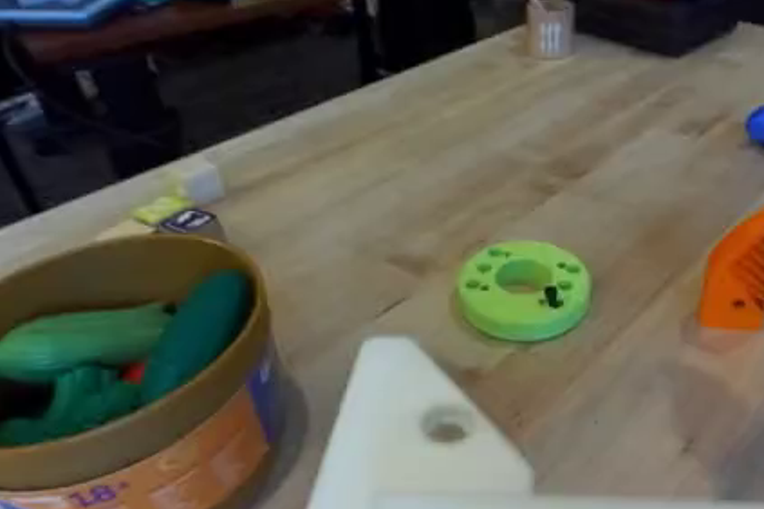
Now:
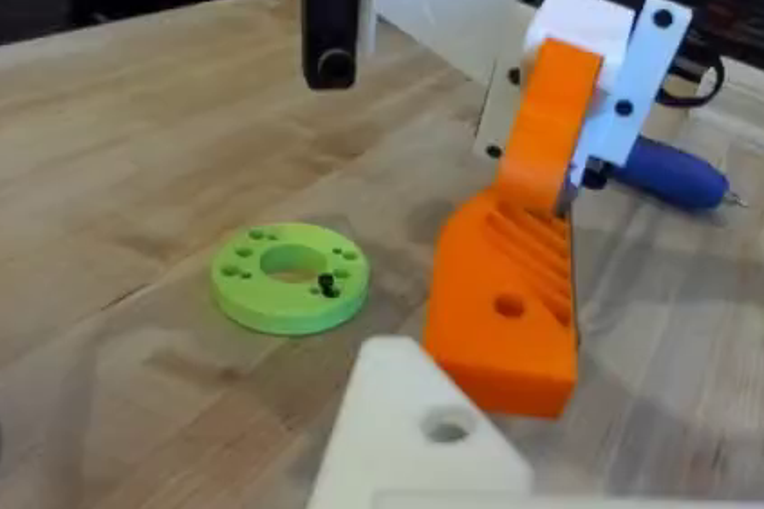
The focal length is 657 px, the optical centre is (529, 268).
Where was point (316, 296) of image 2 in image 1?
[543, 306]
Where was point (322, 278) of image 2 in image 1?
[548, 290]
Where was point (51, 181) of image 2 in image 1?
[342, 213]
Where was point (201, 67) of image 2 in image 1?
[452, 108]
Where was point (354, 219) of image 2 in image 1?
[579, 235]
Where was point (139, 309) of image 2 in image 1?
[404, 316]
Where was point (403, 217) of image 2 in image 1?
[624, 232]
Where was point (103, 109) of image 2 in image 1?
[379, 151]
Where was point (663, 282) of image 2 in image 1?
out of view
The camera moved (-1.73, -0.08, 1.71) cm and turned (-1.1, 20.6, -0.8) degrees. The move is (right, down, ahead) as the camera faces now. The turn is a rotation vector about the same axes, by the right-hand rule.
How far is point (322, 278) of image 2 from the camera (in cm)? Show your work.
Same point in image 1: (548, 290)
Lens distortion: small
Without the rotation = (548, 290) rotated by (1.1, -20.6, 0.8) degrees = (303, 277)
Parallax in x = 303 − 322 = -19 px
Pixels from centre = 303 − 529 = -226 px
Depth = (focal length × move right − pixels from centre × move ahead) ÷ parallax = (657 × (-1.73) − (-226) × 1.71) ÷ (-19) = (-1136.61 − (-386.46)) ÷ (-19) = -750.15 ÷ (-19) = 39.5 cm
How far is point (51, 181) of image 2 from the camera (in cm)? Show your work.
Same point in image 1: (342, 213)
Lens distortion: small
Without the rotation = (342, 213) rotated by (1.1, -20.6, 0.8) degrees = (43, 183)
Parallax in x = 43 − 51 = -8 px, too small to triangulate
Estimated depth ≈ 44.3 cm
